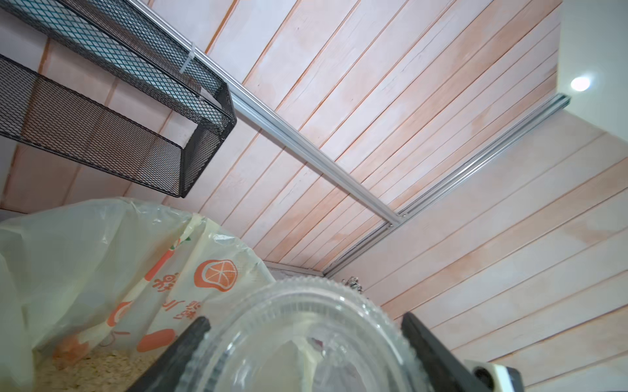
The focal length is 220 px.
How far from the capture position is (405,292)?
2.480 feet

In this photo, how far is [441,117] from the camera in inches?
22.90

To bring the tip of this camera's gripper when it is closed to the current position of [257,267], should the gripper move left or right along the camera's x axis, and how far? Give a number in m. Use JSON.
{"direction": "left", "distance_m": 0.063}

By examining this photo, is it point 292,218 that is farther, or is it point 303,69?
point 292,218

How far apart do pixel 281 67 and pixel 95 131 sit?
27.1cm

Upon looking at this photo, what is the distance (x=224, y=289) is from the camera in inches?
11.01

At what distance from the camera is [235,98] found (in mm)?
349

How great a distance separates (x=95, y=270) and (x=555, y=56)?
0.99m

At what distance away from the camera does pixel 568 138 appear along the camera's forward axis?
0.62 m

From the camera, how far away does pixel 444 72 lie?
1.619ft

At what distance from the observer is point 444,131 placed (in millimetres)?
621

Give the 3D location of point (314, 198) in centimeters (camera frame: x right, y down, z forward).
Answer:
(1.6, -0.5, 62.5)

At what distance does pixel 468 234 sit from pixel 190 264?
2.564 ft

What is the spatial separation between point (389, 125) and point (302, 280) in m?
0.54

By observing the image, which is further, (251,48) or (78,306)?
(251,48)

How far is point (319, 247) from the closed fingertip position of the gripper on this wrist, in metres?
0.72

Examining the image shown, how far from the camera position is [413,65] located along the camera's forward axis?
45.8 centimetres

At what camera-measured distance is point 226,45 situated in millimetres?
327

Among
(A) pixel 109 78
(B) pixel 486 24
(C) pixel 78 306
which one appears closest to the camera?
(C) pixel 78 306

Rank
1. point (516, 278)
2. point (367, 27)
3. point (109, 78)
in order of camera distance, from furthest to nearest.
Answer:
point (516, 278)
point (367, 27)
point (109, 78)

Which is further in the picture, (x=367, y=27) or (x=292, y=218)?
(x=292, y=218)

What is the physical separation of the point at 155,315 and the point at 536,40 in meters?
0.91

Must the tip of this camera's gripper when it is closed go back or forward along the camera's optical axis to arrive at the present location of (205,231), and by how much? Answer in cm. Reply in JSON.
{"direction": "forward", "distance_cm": 15.4}

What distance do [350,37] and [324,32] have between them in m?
0.05

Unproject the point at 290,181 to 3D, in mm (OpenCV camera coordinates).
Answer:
(-45, -45, 552)

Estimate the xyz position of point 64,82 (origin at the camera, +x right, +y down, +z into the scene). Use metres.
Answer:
(-0.325, -0.148, 0.293)

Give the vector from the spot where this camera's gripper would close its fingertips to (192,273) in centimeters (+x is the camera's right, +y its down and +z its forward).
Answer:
(-13.7, 3.0, 16.3)
